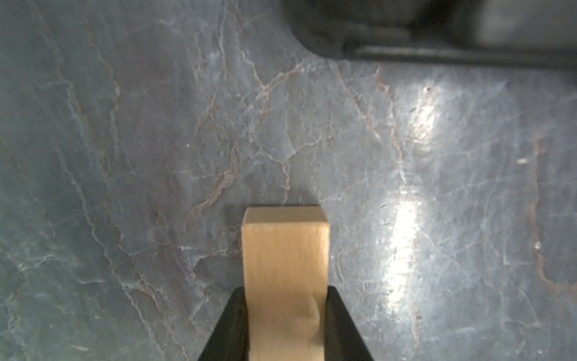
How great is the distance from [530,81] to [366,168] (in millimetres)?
60

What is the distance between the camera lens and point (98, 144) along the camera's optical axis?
0.088 metres

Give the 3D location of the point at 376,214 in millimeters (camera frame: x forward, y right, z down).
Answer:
(95, 35, 12)

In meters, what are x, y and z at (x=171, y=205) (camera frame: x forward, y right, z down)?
(0.094, -0.047, 0.009)

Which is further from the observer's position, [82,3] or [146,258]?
[146,258]

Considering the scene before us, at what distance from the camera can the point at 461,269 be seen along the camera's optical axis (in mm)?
103

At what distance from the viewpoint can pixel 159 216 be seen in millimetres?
96

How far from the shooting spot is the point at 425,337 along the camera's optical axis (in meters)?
0.113

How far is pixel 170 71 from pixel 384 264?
0.355 feet

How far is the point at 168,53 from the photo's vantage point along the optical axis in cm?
7.9

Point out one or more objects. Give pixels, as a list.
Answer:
- black case (468, 11)

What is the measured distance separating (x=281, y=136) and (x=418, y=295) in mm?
88

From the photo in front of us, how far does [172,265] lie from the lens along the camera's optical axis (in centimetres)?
10.2

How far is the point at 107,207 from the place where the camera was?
95mm

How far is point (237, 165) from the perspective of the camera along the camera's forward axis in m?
0.089

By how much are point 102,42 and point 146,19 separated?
17mm

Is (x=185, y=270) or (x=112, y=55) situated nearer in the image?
(x=112, y=55)
